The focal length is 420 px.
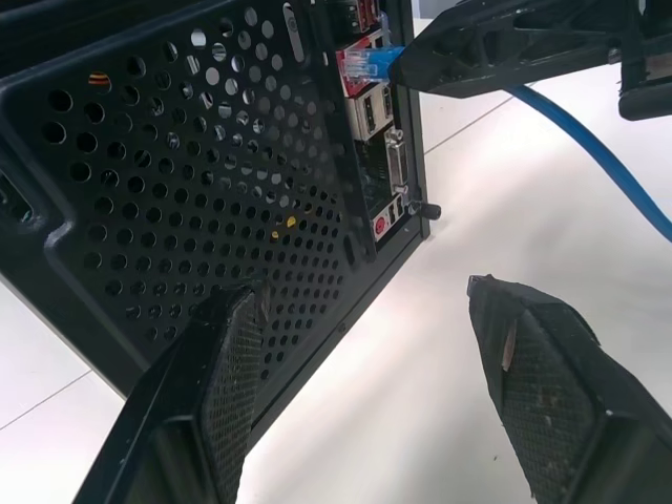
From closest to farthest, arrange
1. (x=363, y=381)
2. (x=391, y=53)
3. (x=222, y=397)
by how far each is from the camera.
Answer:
(x=222, y=397), (x=391, y=53), (x=363, y=381)

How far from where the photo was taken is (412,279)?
0.248 meters

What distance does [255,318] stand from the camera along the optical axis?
10.2 cm

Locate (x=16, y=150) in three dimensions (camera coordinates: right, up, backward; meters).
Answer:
(-0.072, 0.023, -0.092)

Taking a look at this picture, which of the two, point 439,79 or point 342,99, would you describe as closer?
point 439,79

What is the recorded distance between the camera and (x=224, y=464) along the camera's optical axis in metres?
0.068

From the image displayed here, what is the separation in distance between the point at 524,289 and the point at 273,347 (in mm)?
122

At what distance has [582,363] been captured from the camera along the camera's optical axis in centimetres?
6.3

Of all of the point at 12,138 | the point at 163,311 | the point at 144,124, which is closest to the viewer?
the point at 12,138

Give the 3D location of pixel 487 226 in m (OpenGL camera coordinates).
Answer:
(0.099, 0.018, -0.269)

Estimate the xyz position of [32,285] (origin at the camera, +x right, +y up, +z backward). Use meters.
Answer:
(-0.075, -0.008, -0.101)

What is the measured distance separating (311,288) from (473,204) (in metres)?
0.153

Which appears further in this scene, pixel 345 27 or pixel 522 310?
pixel 345 27

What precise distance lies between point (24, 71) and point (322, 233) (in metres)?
0.122

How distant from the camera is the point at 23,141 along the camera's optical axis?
0.092 meters

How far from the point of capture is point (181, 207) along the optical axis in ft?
0.422

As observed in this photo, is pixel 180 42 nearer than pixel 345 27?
Yes

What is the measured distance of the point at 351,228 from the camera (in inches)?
8.17

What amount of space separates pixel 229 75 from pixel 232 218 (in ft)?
0.155

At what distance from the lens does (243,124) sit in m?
0.139

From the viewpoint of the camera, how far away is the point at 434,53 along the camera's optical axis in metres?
0.135

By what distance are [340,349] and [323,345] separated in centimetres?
1.2

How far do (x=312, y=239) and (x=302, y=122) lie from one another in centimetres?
5.1
